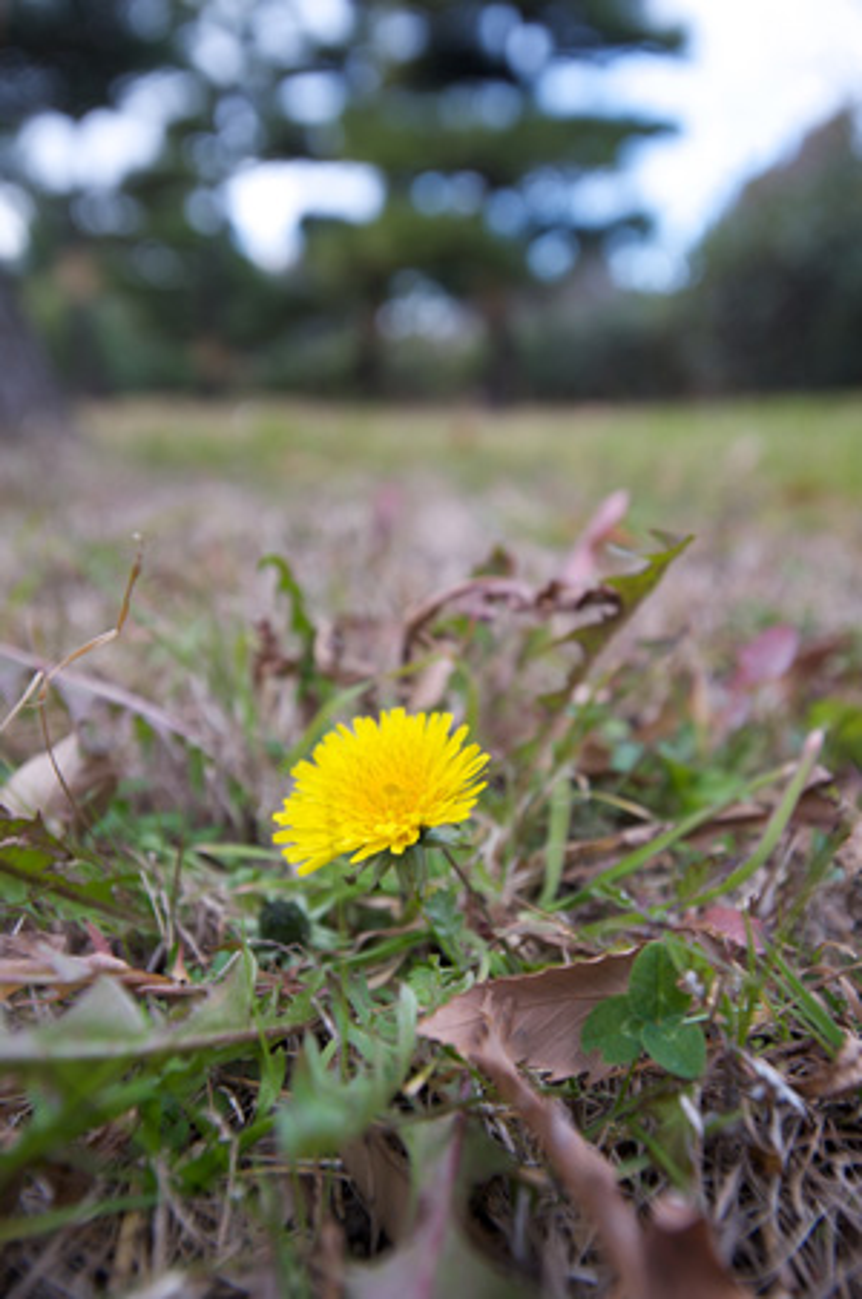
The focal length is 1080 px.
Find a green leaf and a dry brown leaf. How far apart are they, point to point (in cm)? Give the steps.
Green leaf: pixel (619, 610), depth ≈ 22.9 cm
Dry brown leaf: pixel (535, 1015), depth ≈ 16.4 cm
Difference across the image ≈ 6.8 cm
Depth difference = 22.9 - 16.4 = 6.5 cm
Straight-line distance = √(difference across the image² + depth difference²) = √(6.8² + 6.5²) = 9.4 cm
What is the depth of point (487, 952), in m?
0.176
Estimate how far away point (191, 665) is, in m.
0.270
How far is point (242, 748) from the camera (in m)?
0.240
